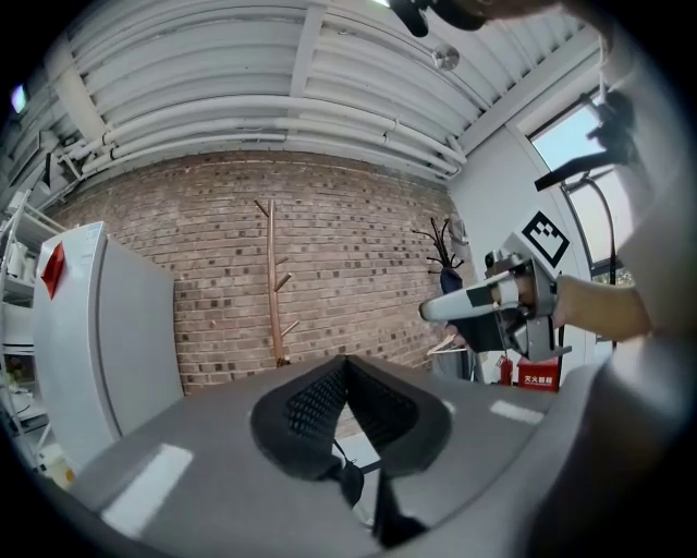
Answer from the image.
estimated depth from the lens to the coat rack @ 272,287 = 0.58 meters
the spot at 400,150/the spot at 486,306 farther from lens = the spot at 400,150
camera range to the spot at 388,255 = 1.21 meters
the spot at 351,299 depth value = 1.03 meters
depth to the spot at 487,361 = 1.37 meters
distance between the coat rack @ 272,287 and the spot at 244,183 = 0.91 meters
